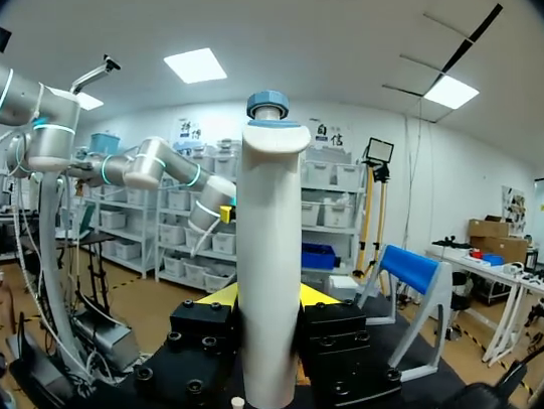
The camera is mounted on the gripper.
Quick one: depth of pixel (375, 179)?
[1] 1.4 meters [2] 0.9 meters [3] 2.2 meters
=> 3
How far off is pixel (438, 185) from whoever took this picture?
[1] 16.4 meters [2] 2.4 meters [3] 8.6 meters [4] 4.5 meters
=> 2
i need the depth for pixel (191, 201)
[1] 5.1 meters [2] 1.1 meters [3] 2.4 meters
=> 3
